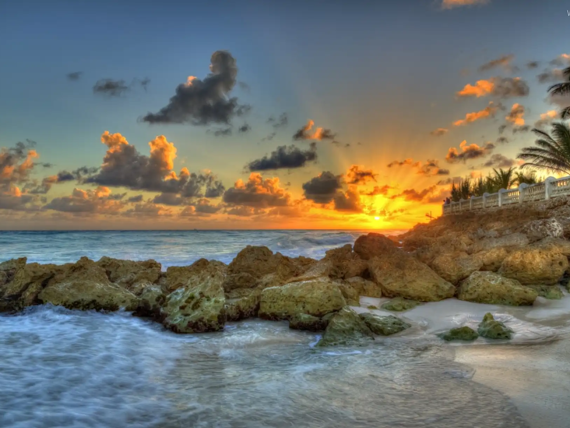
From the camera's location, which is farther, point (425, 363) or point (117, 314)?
point (117, 314)

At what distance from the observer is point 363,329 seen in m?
5.88

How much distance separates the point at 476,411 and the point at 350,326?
2527 millimetres

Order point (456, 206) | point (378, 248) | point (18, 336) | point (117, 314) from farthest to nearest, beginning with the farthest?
point (456, 206), point (378, 248), point (117, 314), point (18, 336)

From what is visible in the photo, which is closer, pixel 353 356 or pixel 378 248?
pixel 353 356

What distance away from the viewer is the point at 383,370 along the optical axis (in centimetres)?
451

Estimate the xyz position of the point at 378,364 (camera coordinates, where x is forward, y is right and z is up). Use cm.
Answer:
(474, 120, -193)

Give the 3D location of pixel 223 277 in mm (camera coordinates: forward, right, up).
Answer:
(9479, -1578, -1636)

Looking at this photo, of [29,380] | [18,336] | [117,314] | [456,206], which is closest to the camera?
[29,380]

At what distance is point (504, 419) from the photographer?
3259 mm

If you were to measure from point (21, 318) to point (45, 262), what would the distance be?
63.6 ft

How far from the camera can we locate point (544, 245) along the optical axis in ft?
29.7

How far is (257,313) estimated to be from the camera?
285 inches

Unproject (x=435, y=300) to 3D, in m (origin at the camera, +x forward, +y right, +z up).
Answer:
(7.93, 3.24, -1.87)

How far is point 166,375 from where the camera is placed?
4666 mm

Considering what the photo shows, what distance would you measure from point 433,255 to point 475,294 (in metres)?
2.10

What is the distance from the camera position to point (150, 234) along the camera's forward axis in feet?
227

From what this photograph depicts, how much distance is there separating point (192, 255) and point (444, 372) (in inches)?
938

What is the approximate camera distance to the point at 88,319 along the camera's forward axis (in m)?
7.11

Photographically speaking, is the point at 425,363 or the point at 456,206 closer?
the point at 425,363

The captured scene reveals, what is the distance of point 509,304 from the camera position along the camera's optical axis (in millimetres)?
7370

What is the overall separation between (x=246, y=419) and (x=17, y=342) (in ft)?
15.1

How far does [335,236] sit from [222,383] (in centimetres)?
4962
